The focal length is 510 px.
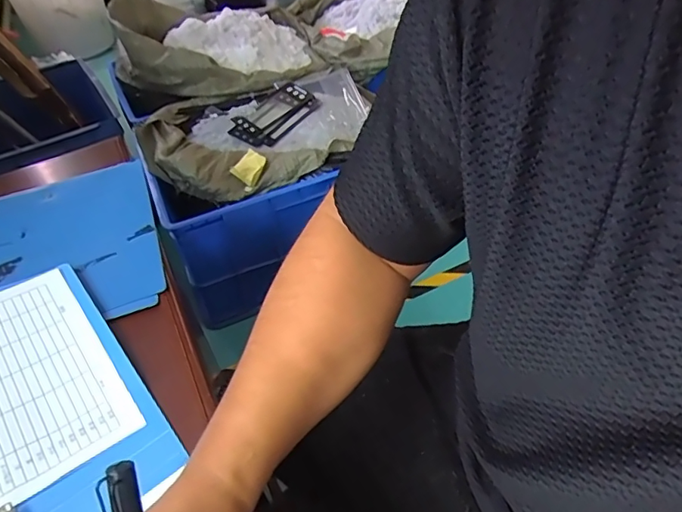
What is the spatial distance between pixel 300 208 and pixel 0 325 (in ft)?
2.361

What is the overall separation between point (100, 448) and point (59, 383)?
77mm

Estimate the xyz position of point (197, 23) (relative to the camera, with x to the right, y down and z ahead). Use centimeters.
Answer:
(-40.8, -66.1, 144.5)

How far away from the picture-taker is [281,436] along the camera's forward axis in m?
0.325

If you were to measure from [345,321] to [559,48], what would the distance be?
0.211 meters

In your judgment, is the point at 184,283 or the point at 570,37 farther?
the point at 184,283

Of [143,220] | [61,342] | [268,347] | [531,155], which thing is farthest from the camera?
[143,220]

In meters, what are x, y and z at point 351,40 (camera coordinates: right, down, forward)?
(0.030, -0.639, 1.513)

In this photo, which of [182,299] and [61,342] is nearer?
[61,342]

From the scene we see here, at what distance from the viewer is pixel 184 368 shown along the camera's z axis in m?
0.449

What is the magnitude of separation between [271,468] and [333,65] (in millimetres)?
1292

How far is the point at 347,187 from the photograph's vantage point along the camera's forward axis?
0.357 metres

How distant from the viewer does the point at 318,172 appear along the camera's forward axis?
1116 millimetres

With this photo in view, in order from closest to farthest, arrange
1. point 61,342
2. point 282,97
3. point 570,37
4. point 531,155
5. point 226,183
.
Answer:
1. point 570,37
2. point 531,155
3. point 61,342
4. point 226,183
5. point 282,97

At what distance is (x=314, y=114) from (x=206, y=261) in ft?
1.423

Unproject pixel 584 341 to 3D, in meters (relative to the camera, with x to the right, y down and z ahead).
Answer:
(0.118, 0.041, 0.251)

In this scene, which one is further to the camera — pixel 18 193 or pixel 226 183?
pixel 226 183

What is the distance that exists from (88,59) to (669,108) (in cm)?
275.9

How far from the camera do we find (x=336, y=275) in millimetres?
356

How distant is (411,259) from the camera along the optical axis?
36.9 centimetres

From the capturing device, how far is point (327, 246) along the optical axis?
0.362 m

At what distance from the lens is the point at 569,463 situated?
0.279 metres

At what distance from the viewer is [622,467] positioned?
243mm
